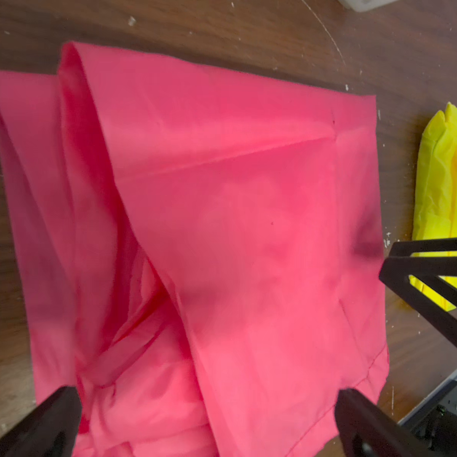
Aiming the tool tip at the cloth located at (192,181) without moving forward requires 0.8 cm to the left and 5.7 cm up.
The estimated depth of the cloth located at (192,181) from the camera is 12.3 cm.
